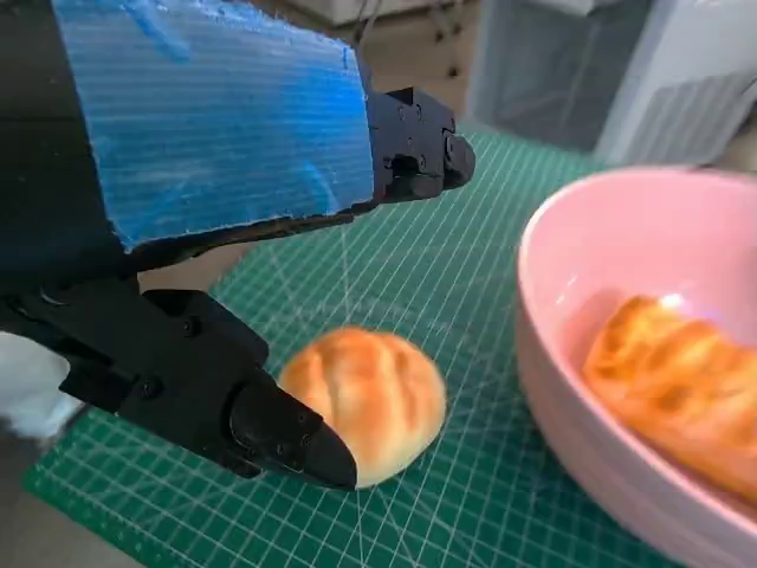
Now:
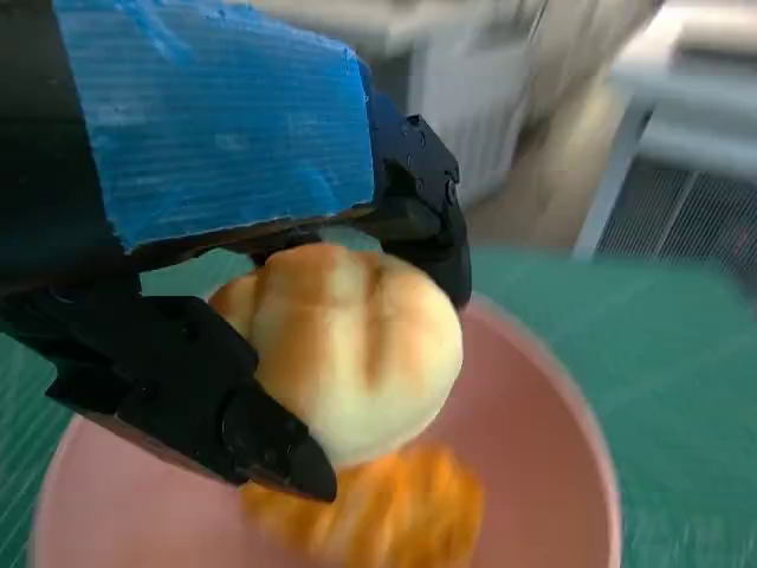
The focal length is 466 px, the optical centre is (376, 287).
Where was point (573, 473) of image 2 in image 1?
out of view
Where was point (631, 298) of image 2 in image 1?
out of view
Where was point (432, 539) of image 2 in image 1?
out of view
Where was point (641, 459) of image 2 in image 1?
out of view
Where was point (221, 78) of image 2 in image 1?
on the gripper
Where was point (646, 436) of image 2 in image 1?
out of view
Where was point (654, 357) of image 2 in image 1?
out of view
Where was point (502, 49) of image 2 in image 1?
out of view
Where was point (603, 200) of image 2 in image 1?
out of view
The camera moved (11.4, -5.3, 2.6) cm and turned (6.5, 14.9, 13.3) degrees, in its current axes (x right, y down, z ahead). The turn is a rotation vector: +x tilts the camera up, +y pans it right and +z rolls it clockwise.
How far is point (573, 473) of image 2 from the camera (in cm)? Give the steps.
Same point in image 1: out of view, so can't triangulate
Depth by eye ≈ 18.2 cm
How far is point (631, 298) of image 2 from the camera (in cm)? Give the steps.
Same point in image 1: out of view, so can't triangulate
Depth by eye ≈ 39.7 cm
